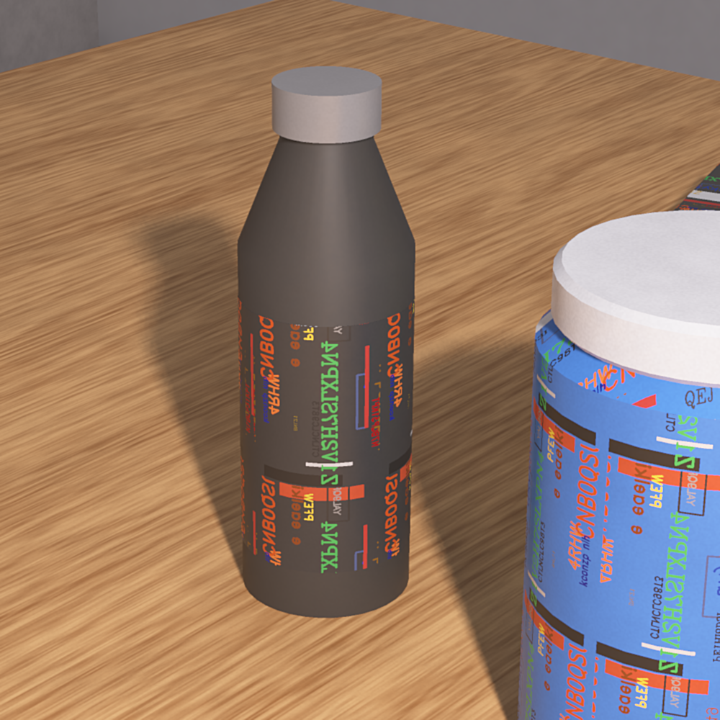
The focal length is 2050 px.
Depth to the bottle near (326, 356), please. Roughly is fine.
22 inches

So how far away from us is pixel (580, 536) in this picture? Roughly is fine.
19 inches

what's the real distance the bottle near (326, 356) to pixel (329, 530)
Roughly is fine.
2 inches

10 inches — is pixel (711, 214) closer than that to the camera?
no

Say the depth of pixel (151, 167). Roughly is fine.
39 inches

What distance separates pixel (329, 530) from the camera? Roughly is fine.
23 inches

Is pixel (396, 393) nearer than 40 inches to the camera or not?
yes

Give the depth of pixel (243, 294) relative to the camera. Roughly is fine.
23 inches

